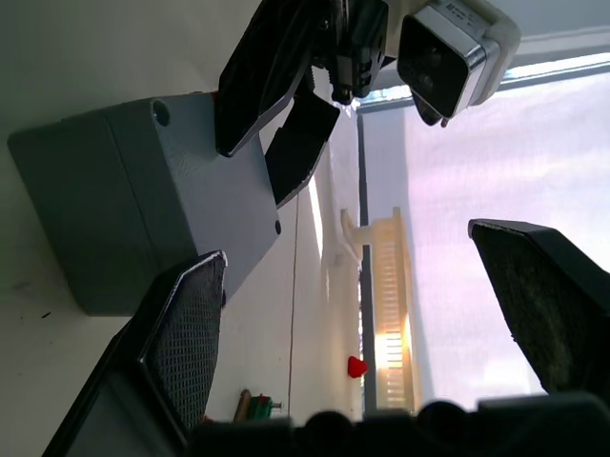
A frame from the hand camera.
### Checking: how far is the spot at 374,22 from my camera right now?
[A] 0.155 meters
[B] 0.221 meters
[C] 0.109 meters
A

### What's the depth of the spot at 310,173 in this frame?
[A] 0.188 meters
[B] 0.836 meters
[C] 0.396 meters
A

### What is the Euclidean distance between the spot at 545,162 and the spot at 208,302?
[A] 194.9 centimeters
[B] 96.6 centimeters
B

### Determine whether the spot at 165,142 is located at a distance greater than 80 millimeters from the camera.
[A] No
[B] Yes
B

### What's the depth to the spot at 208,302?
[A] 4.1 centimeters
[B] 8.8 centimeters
B

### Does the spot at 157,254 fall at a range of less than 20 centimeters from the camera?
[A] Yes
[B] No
A

